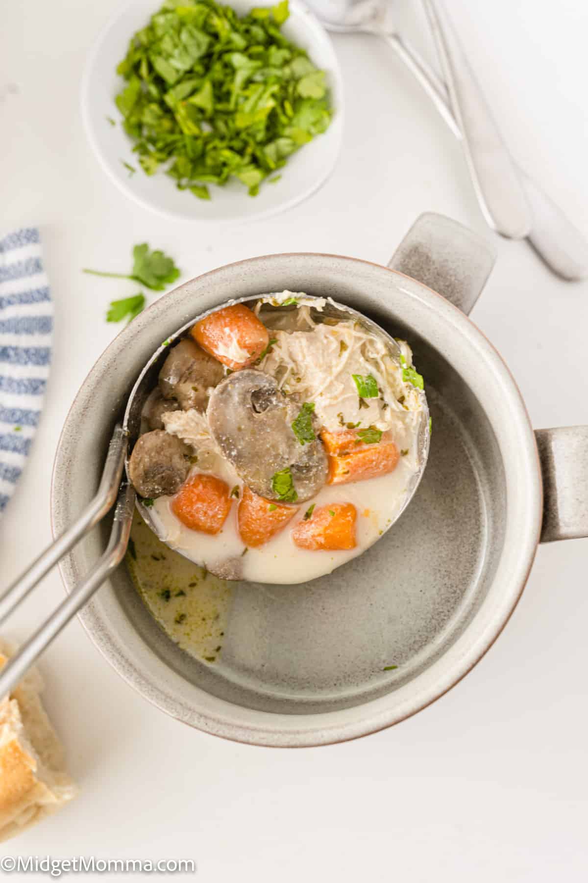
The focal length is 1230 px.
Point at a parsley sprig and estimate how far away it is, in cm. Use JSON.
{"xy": [146, 269], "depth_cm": 41.5}
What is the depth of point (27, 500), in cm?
41.6
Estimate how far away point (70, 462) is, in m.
0.34
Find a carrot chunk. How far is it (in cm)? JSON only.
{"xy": [232, 335], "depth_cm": 36.0}
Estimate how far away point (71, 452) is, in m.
0.34
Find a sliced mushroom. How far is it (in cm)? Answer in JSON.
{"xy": [263, 435], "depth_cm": 35.7}
